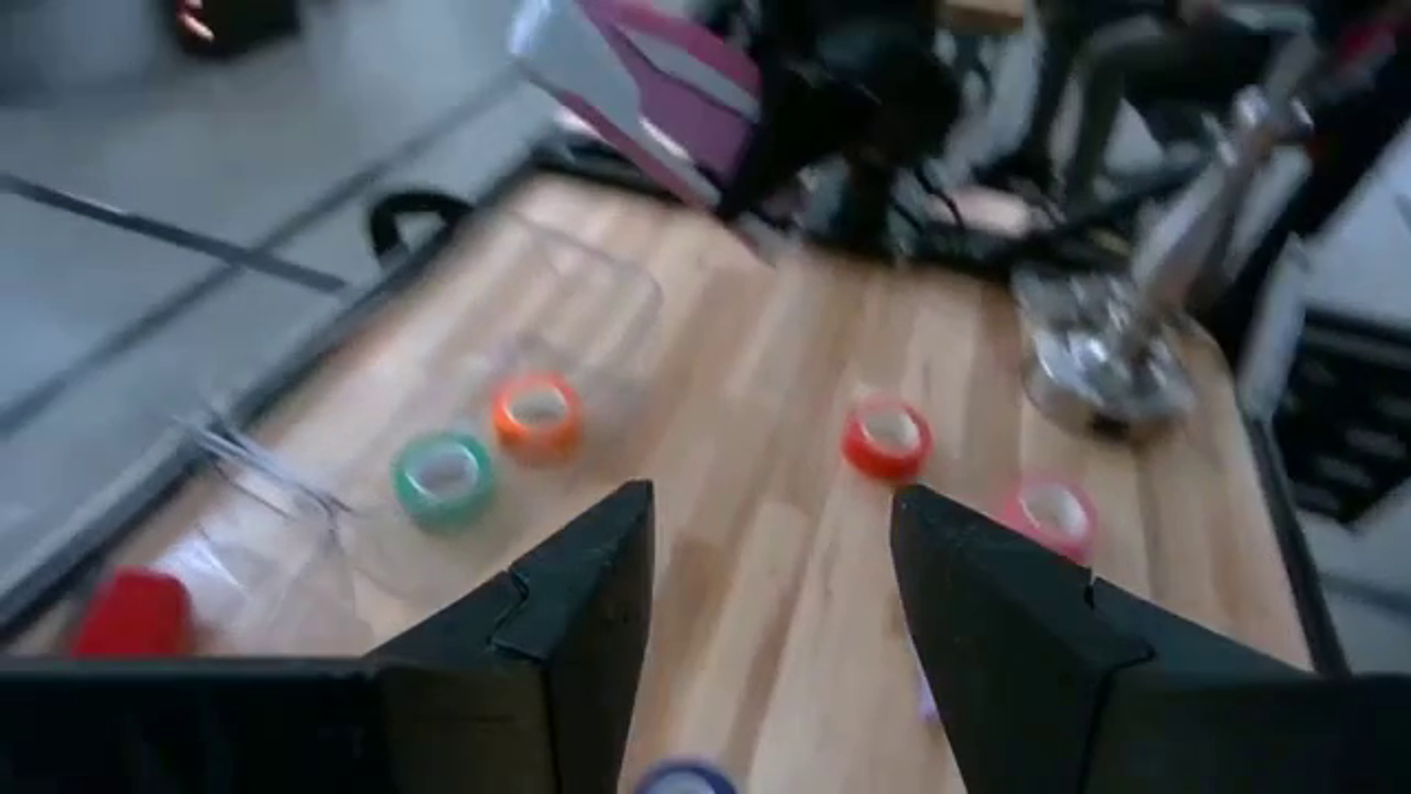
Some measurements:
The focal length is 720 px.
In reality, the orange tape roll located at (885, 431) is 6.3 cm wide.
